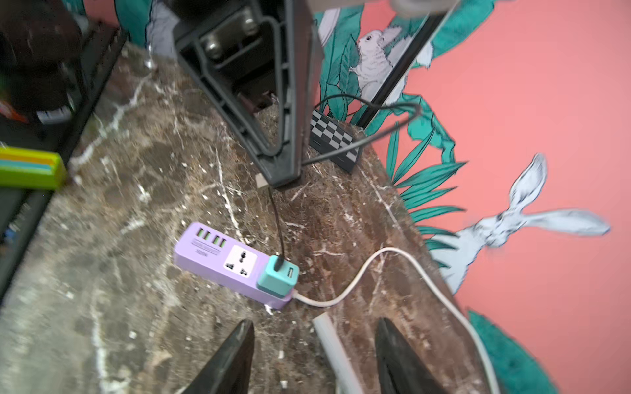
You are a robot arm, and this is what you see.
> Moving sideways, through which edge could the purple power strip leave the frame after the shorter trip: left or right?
left
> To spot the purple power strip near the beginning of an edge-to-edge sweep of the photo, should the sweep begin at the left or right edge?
left
